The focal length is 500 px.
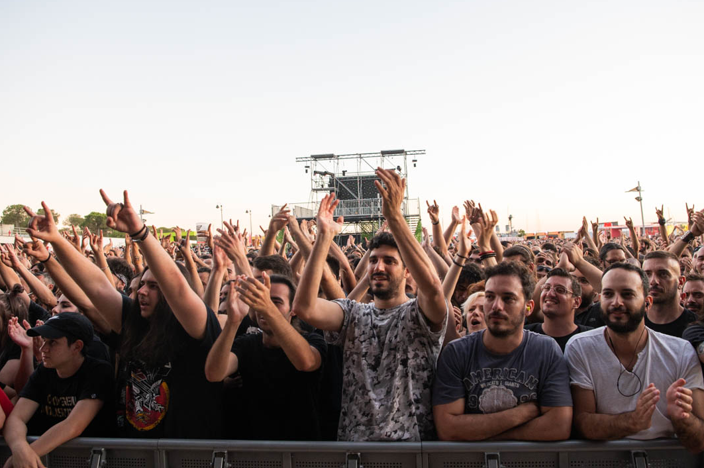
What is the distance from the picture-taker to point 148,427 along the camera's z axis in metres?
3.03

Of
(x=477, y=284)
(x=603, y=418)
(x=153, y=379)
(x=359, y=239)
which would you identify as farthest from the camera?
(x=359, y=239)

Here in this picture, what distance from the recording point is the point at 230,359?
9.77 ft

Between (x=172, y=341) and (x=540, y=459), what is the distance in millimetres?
2189

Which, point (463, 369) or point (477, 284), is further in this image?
point (477, 284)

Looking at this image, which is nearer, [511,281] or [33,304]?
[511,281]

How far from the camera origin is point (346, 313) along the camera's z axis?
308 cm

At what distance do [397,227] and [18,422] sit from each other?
2463 millimetres

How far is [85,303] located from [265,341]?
1.36 m

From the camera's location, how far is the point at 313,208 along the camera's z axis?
35661 millimetres

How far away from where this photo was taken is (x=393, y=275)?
3023mm

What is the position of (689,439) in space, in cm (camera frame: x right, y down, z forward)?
(168, 102, 242)

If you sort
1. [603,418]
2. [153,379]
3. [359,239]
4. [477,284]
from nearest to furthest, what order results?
[603,418]
[153,379]
[477,284]
[359,239]

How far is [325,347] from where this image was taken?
3.18 m

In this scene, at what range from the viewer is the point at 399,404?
9.07 ft

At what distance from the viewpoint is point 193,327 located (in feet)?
9.76

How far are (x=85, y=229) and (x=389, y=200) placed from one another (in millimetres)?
5779

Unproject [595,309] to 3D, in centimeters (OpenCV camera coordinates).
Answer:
(211, 66, 425)

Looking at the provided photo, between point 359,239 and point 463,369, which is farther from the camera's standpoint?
point 359,239

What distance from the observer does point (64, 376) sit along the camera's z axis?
3.15 meters

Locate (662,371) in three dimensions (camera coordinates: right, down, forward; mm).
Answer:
(1690, 746, 2649)

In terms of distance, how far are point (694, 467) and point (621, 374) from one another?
0.55 m

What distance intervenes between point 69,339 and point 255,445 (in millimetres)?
1338
